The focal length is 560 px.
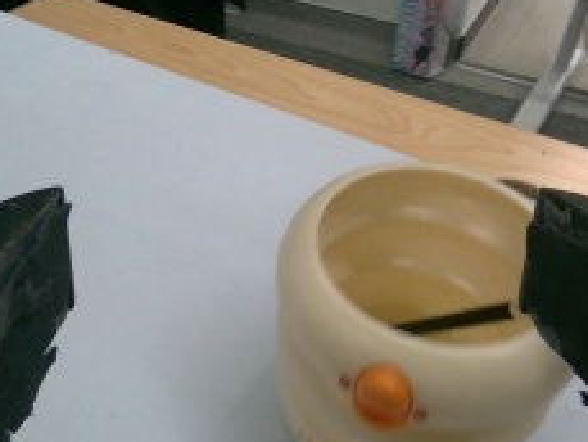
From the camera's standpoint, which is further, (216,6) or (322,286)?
(216,6)

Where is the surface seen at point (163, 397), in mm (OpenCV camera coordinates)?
(-59, 79, 252)

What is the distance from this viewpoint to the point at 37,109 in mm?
411

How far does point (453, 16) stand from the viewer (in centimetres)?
159.8

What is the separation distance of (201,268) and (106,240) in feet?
0.203

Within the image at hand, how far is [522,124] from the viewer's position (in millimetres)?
1406

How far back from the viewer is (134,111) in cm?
41.1

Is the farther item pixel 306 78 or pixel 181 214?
pixel 306 78

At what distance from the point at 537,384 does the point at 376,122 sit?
0.298m

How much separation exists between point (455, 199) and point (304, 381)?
89 mm

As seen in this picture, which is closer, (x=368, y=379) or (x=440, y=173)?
(x=368, y=379)

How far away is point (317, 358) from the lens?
17.8 cm

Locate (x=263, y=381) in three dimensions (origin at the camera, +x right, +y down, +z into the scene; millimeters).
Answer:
(-15, 73, 259)

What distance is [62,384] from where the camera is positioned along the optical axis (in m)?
0.254

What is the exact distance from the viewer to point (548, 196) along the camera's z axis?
0.096 metres

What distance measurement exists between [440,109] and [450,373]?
32.9 centimetres

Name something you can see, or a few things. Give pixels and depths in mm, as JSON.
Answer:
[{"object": "thin dark strip", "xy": [453, 317], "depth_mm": 250}, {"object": "container", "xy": [417, 397], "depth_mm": 160}, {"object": "orange knob", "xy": [383, 394], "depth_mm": 161}]

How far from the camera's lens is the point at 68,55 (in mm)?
471
